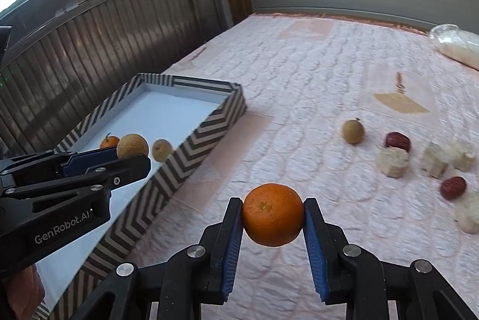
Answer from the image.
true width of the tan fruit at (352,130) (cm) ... 2.4
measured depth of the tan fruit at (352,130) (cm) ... 21.9
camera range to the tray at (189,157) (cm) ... 21.8
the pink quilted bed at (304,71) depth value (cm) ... 34.3
